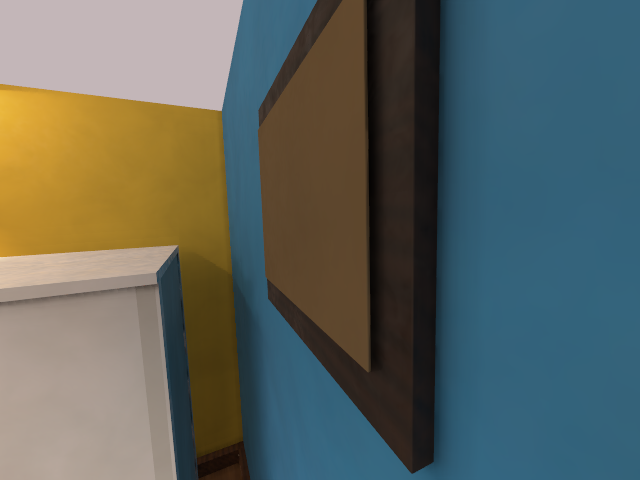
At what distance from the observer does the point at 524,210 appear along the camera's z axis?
176 mm

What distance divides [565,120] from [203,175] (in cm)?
213.1

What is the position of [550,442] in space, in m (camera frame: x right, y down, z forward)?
(0.151, 0.132, 0.172)

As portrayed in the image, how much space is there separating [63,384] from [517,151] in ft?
4.148

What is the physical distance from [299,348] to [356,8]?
63.3 cm

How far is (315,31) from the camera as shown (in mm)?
377

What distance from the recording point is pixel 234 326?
7.092 feet

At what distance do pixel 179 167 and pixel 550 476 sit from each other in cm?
220.4

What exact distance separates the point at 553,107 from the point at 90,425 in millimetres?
1344

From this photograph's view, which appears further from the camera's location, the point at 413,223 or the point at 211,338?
the point at 211,338

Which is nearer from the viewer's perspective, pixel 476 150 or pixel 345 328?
pixel 476 150

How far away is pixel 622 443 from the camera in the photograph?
0.141 m

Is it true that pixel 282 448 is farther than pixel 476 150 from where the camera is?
Yes

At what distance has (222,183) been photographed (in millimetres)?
2037

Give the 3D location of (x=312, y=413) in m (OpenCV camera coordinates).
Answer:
(-0.017, 0.391, 0.591)

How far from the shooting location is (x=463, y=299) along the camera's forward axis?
223 mm

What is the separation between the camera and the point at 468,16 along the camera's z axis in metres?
0.202

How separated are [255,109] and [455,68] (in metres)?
0.834

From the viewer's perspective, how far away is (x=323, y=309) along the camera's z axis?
1.253 ft

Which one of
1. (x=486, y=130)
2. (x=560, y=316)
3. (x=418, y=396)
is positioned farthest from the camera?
(x=418, y=396)

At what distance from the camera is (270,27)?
2.233ft

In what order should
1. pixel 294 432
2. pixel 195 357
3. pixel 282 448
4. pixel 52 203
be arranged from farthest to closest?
pixel 195 357 → pixel 52 203 → pixel 282 448 → pixel 294 432

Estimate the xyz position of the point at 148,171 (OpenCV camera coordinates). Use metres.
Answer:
(-1.197, -0.478, 1.833)
